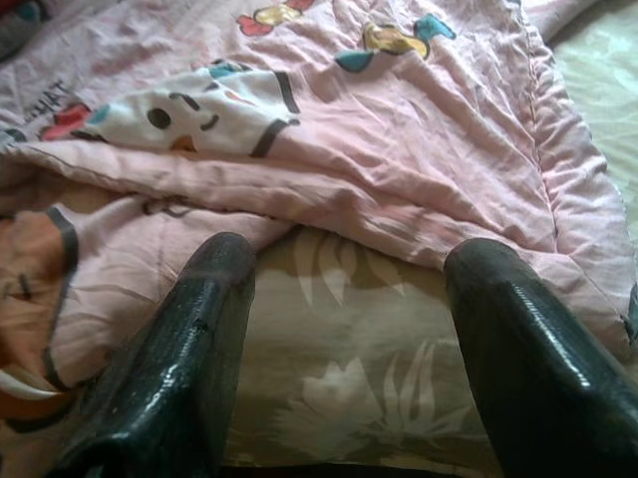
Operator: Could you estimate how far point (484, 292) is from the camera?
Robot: 77 mm
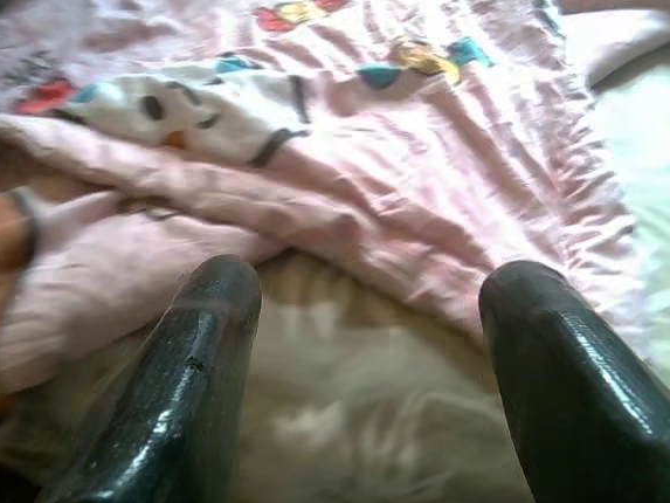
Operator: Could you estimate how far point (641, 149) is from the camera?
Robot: 412 mm
